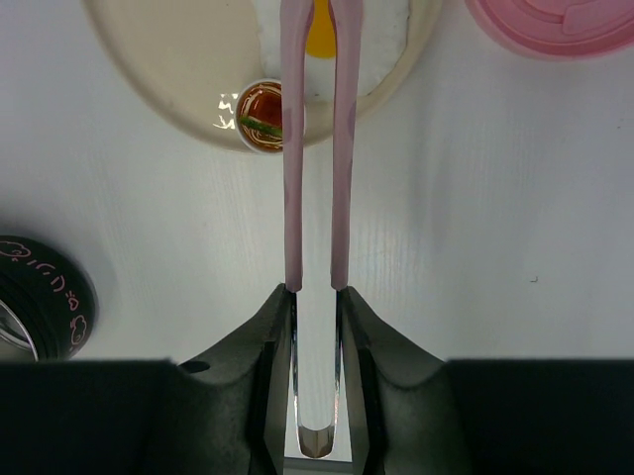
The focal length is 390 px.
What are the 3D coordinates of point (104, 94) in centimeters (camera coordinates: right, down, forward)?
(-14.3, -9.8, 25.4)

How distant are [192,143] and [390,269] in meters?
0.161

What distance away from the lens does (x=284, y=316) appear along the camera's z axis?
11.6 centimetres

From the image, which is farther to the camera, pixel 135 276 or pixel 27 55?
pixel 135 276

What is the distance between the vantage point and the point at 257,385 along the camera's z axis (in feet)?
0.238

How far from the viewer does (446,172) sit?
0.803 feet

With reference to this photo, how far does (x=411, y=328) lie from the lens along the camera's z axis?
290 mm

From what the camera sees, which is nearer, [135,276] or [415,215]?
[415,215]

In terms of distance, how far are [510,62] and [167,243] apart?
256mm

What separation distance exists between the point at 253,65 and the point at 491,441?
23.8 centimetres

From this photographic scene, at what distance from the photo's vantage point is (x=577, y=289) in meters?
0.262

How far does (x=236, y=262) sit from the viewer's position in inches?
11.40

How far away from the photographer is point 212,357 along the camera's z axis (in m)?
0.079

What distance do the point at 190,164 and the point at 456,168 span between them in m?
0.176

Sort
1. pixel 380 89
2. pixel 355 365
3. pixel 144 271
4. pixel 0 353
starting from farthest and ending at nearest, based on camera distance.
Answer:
1. pixel 0 353
2. pixel 144 271
3. pixel 380 89
4. pixel 355 365

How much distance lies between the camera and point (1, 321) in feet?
1.085

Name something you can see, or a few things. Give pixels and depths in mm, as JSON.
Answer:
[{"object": "pink lid", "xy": [555, 25], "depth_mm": 205}, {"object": "fried egg", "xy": [322, 35], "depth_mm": 212}]

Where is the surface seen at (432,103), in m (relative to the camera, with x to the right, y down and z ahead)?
(0.066, -0.083, 0.231)
